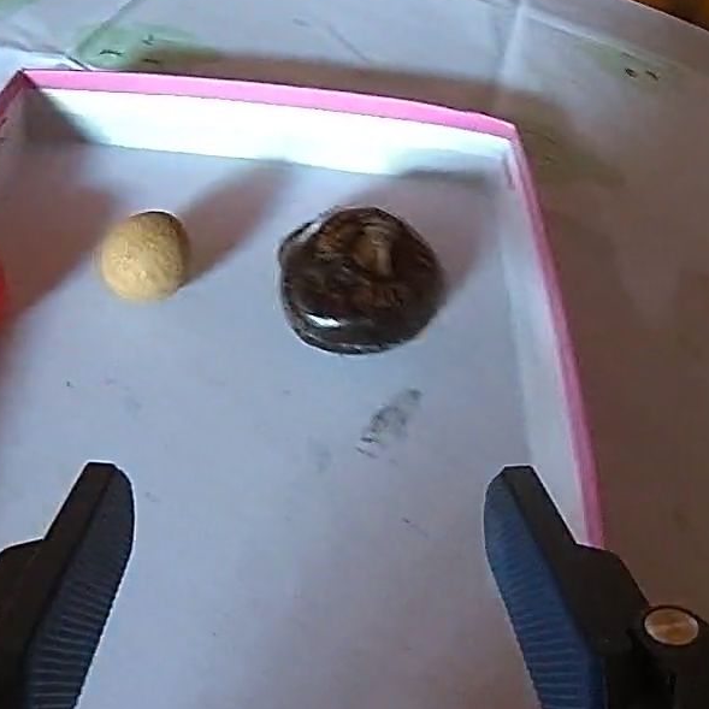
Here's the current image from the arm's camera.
Prompt: I want to know how far the dark round fruit at (361, 282) is from the camera. Answer in cm. A rough figure will do.
Response: 20

Prompt: How wide is the dark round fruit at (361, 282), so I know how far to open the claw (cm)? A rough figure will do.
Response: 5

